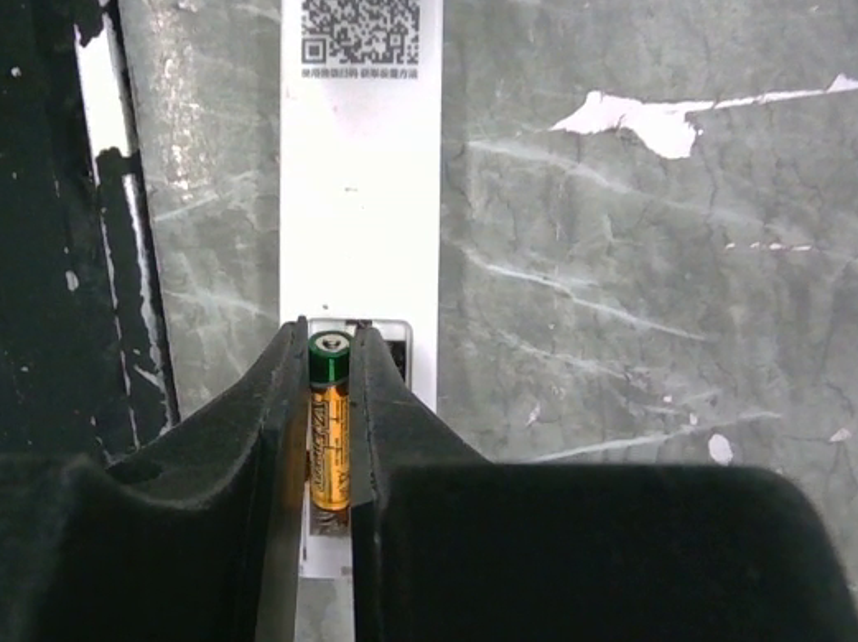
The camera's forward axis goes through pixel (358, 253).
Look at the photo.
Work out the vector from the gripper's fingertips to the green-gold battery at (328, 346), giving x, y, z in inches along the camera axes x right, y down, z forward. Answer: [0.0, 0.0, -0.2]
